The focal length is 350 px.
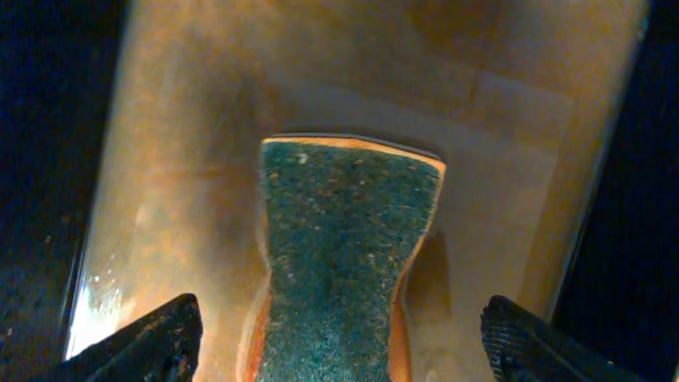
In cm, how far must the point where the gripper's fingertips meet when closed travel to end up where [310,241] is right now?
2.2

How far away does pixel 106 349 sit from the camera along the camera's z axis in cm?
6.4

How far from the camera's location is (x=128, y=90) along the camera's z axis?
0.12 m

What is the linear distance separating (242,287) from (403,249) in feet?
0.20

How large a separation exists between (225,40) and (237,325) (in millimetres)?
101

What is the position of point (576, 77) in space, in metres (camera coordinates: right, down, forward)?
(0.081, -0.039, 0.118)

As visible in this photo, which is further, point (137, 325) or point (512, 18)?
point (512, 18)

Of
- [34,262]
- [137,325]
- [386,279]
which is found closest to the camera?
[137,325]

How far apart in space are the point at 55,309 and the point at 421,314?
0.441ft

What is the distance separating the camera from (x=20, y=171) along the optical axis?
12.1 cm

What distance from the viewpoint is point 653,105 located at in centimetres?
11.8

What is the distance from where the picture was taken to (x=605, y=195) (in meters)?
0.12

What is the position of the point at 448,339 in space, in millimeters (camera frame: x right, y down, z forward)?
(39, 54, 127)

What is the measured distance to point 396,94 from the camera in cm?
11.9

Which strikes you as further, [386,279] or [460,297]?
[460,297]

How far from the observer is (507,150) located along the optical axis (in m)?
0.12

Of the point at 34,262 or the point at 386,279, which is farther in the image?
the point at 34,262

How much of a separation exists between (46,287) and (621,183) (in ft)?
0.69

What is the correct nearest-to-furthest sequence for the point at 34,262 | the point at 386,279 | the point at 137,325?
the point at 137,325 < the point at 386,279 < the point at 34,262

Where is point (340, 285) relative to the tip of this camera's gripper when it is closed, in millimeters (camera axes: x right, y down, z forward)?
(0, -6, 5)

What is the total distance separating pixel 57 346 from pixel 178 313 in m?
0.08

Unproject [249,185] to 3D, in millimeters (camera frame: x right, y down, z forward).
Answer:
(-33, -2, 122)

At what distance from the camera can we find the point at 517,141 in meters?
0.12

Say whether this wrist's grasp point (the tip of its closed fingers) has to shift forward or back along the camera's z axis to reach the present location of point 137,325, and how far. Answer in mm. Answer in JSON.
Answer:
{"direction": "back", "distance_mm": 22}

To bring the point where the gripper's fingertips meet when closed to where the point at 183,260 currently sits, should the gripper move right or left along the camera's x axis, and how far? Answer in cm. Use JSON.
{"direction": "left", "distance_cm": 5.7}

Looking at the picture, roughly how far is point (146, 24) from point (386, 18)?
8.3 centimetres

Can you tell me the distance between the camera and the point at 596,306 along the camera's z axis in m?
0.13
